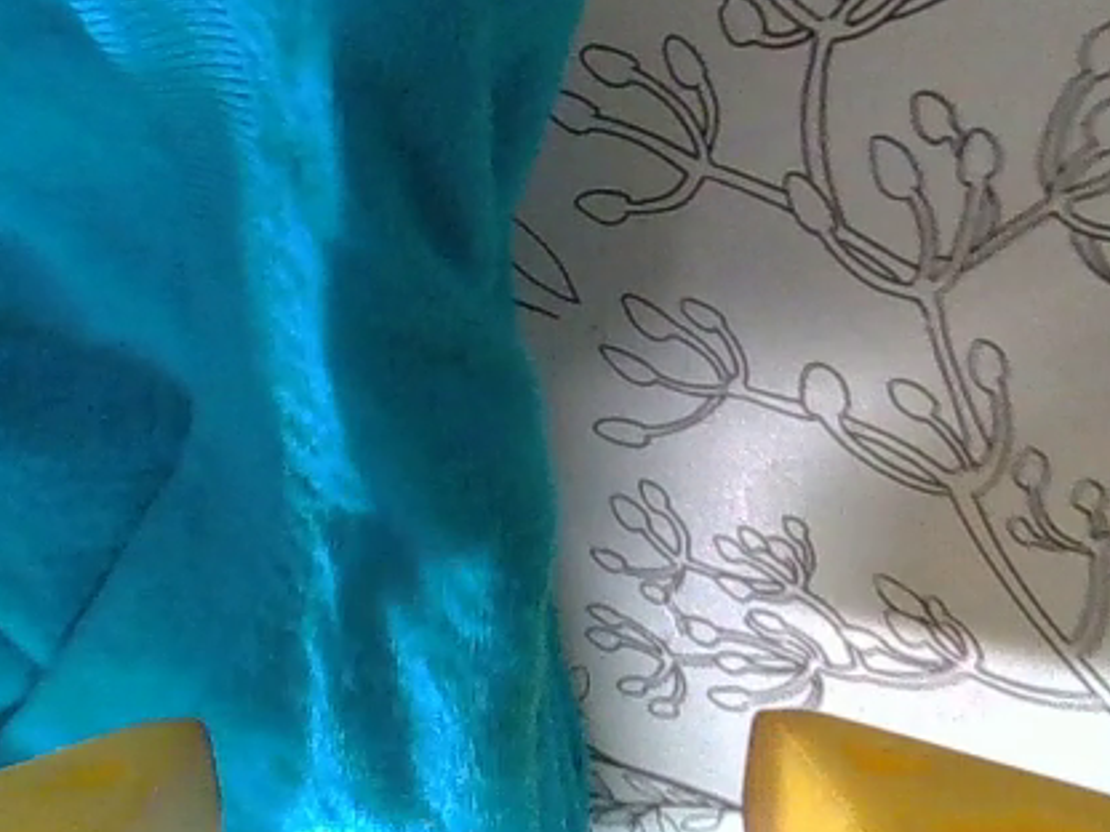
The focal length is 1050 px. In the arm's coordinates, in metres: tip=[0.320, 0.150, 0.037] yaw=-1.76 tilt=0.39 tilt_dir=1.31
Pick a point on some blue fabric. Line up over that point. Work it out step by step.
Blue fabric: at (73, 390)
Spot straight below the gripper: (482, 766)
Error right in the picture ≈ -0.048 m
Error up in the picture ≈ 0.026 m
Picture right, in the arm's axes = (cos(yaw), sin(yaw)) = (cos(-1.76), sin(-1.76)) = (-0.188, -0.982)
Picture up, in the arm's axes = (-sin(yaw), cos(yaw)) = (0.982, -0.188)
Move = error right * picture right + error up * picture up = -0.048 * (-0.188, -0.982) + 0.026 * (0.982, -0.188) = (0.035, 0.042) m
New position = tip + move = (0.320, 0.150) + (0.035, 0.042) = (0.355, 0.192) m
Length of the move = sqrt(0.035^2 + 0.042^2) = 0.055 m
Already lined up (within 0.02 m)? 0.055 >= 0.02, so no
